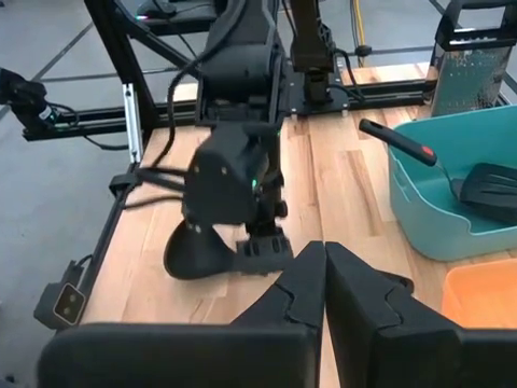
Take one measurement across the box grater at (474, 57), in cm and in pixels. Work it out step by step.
Physical size ≈ 11.9 cm
Edges: (435, 49), (506, 64)
Size in the image = √((506 − 435)² + (64 − 49)²) = 73 px
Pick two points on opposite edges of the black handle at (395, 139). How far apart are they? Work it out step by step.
Physical size ≈ 11.8 cm
Edges: (360, 120), (436, 161)
Size in the image = √((436 − 360)² + (161 − 120)²) = 86 px
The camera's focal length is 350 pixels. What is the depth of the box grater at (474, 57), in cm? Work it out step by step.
Depth = focal length × physical size ÷ size in the image = 350 × 11.9 ÷ 73 = 57.1 cm
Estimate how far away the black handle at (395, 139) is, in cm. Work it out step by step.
Depth = focal length × physical size ÷ size in the image = 350 × 11.8 ÷ 86 = 48.0 cm
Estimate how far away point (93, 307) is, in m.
0.474
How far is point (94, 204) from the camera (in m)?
1.848
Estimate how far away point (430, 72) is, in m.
0.610
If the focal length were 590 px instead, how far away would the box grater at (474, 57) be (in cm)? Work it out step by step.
Depth = focal length × physical size ÷ size in the image = 590 × 11.9 ÷ 73 = 96.2 cm
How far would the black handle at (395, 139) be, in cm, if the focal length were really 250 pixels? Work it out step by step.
Depth = focal length × physical size ÷ size in the image = 250 × 11.8 ÷ 86 = 34.3 cm
